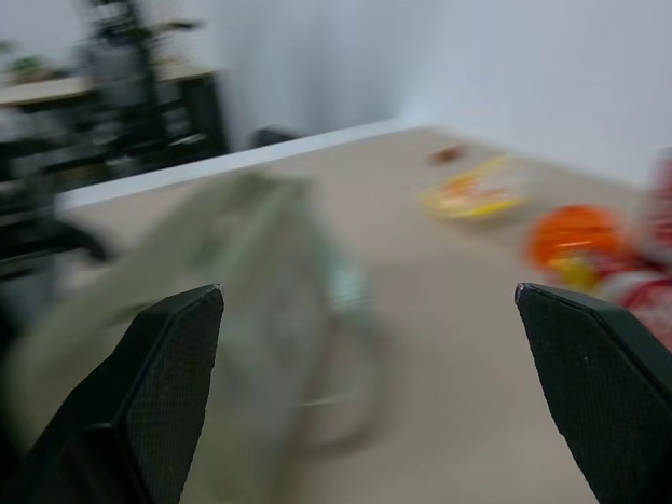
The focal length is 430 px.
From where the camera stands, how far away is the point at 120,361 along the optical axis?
0.065 metres

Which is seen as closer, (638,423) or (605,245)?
(638,423)

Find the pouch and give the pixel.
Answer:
[237, 286]

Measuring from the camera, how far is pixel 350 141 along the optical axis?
0.893 meters

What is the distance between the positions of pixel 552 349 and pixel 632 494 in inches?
1.10

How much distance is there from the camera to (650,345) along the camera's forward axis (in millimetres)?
67

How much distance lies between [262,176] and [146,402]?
0.919 ft

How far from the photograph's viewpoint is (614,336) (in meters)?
0.070

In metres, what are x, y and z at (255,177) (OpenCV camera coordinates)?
(-0.062, -0.057, 0.324)

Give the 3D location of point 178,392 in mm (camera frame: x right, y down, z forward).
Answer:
(-27, 24, 72)

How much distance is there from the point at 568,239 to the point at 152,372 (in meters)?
0.445

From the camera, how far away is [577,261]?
15.04 inches

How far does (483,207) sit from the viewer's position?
495mm

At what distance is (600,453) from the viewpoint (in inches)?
2.80

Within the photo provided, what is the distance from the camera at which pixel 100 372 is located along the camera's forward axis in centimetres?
6.3

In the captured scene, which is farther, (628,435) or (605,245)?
(605,245)

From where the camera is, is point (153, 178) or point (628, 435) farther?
point (153, 178)
